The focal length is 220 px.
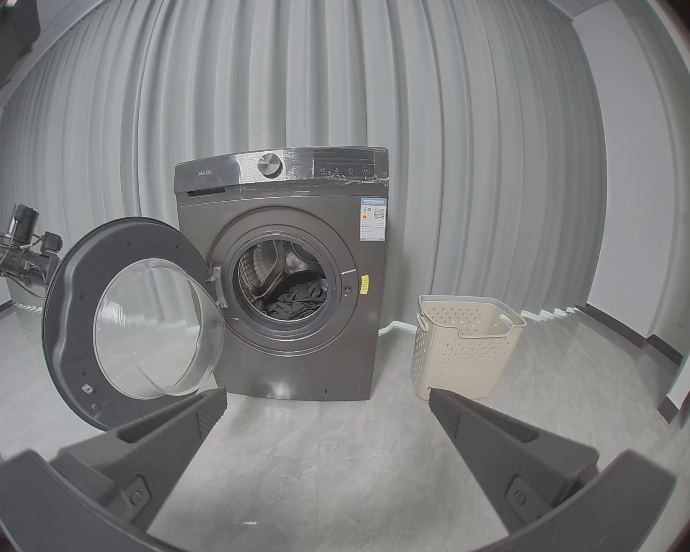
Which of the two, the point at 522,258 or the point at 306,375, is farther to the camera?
the point at 522,258

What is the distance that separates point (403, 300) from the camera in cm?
127.3

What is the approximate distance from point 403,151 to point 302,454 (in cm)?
133.0

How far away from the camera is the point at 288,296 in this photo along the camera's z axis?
840mm

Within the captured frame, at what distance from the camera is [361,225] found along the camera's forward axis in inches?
21.83

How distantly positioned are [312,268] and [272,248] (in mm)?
183

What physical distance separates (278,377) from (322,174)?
2.164 feet

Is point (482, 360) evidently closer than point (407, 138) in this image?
Yes

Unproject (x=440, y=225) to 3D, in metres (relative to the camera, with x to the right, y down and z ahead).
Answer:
(0.525, -0.274, 1.139)

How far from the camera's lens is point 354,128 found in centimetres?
91.4

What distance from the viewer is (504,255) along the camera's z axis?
120.3 centimetres

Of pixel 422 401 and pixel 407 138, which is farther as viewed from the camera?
pixel 407 138

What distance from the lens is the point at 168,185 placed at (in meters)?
0.90

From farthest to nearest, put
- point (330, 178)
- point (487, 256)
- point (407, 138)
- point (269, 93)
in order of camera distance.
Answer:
point (487, 256) → point (407, 138) → point (269, 93) → point (330, 178)

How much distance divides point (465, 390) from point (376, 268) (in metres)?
0.61

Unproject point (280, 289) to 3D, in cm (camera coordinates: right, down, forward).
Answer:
(-26.8, 5.6, 88.5)

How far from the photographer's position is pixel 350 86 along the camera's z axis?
838 millimetres

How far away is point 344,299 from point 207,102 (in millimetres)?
1227

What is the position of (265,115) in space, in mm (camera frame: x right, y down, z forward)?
(-356, -767, 851)

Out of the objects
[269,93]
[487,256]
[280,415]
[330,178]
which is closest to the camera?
[330,178]

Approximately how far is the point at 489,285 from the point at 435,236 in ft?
1.72

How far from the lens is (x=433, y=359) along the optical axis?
0.70 m

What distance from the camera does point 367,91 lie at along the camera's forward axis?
899mm
